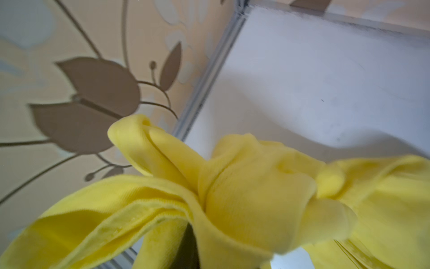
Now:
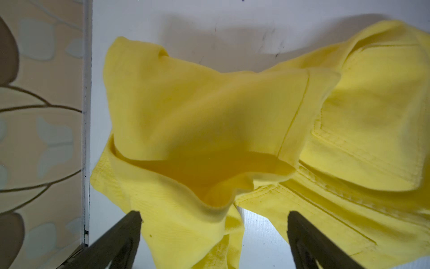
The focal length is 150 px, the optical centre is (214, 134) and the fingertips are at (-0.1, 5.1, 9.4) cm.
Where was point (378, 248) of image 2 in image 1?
out of view
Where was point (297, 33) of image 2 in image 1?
[353, 134]
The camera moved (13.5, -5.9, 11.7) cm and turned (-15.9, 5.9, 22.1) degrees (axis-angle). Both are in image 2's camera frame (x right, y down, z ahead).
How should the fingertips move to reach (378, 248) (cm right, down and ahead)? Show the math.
In image 1: out of view, so can't triangulate
Depth by eye ~ 17.6 cm
Right of the camera ~ 19.3 cm
Down from the camera ~ 12.6 cm
From the fingertips = (right, down, depth) - fingertips = (19.3, 12.6, 17.6) - (-0.1, 5.1, 9.4) = (19.4, 7.5, 8.2) cm
Between the fingers? no
